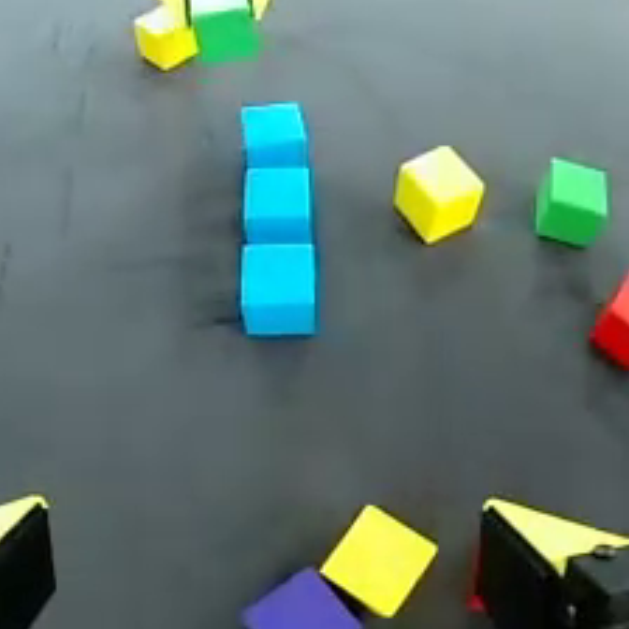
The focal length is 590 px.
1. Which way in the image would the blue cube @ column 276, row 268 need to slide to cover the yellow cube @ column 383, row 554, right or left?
right
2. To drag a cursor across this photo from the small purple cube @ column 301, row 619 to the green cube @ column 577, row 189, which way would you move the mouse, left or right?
right
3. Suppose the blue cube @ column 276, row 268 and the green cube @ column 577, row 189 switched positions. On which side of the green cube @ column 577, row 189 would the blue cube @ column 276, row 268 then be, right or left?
right
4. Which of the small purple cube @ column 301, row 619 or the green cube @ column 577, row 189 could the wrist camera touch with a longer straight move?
the green cube
